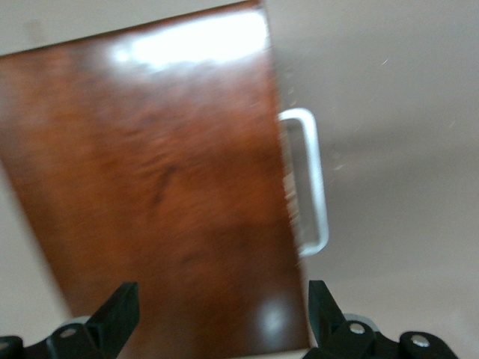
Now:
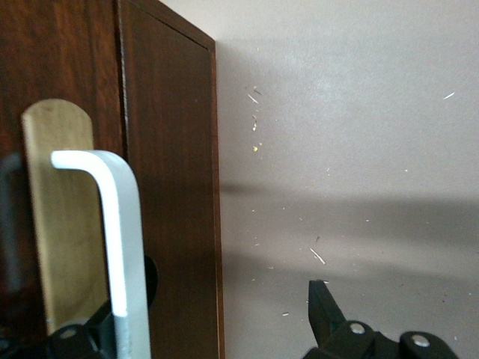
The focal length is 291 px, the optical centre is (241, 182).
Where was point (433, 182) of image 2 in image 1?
[382, 102]
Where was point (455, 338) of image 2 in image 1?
[399, 172]
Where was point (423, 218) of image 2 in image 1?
[380, 120]
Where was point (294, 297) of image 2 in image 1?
[324, 179]
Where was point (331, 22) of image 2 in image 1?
[327, 28]
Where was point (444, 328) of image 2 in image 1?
[394, 170]
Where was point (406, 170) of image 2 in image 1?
[370, 99]
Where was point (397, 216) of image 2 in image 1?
[369, 122]
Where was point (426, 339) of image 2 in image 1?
on the gripper
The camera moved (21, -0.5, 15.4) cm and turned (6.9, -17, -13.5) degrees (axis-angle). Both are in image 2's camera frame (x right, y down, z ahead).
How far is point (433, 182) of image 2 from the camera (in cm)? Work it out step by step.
Same point in image 1: (382, 102)
Lens distortion: small
Corrected for the turn = (382, 102) rotated by (-6.9, 17, 13.5) degrees = (521, 178)
Disparity in x = 521 - 433 = 88 px
Pixels from centre = 521 - 241 = 280 px
Depth = (focal length * move right - pixels from centre * move ahead) / disparity = (291 * 21 - 280 * 15.4) / 88 = (6111 - 4312) / 88 = 1799 / 88 = 20.4 cm
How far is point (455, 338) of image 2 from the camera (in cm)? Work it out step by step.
Same point in image 1: (399, 172)
Lens distortion: small
Corrected for the turn = (399, 172) rotated by (-6.9, 17, 13.5) degrees = (532, 268)
Disparity in x = 532 - 455 = 77 px
Pixels from centre = 532 - 241 = 291 px
Depth = (focal length * move right - pixels from centre * move ahead) / disparity = (291 * 21 - 291 * 15.4) / 77 = (6111 - 4481.4) / 77 = 1629.6 / 77 = 21.2 cm
